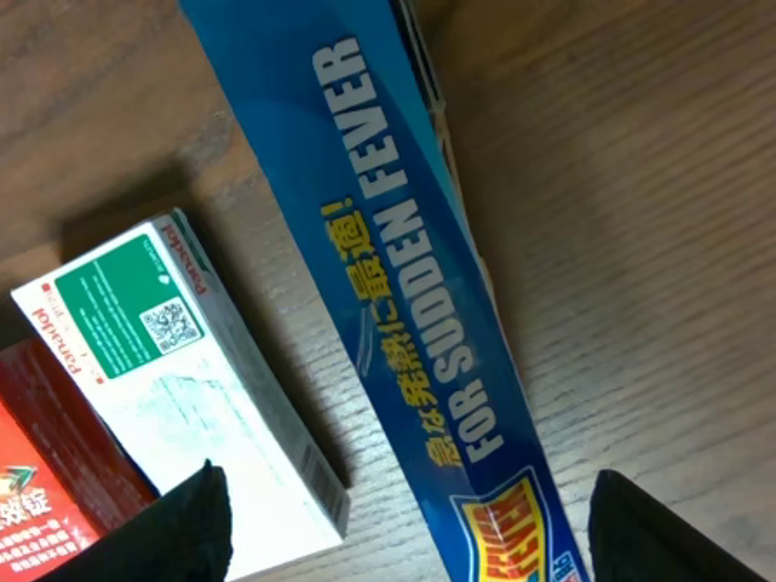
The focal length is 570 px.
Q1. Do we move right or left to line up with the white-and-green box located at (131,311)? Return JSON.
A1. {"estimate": "left"}

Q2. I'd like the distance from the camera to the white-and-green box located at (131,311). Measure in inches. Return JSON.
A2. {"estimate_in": 6.4}

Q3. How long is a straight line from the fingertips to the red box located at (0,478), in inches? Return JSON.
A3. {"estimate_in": 6.0}

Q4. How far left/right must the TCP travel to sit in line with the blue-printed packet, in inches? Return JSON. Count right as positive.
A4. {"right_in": -0.4}

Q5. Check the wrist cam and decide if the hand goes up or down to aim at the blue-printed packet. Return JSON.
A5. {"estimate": "up"}

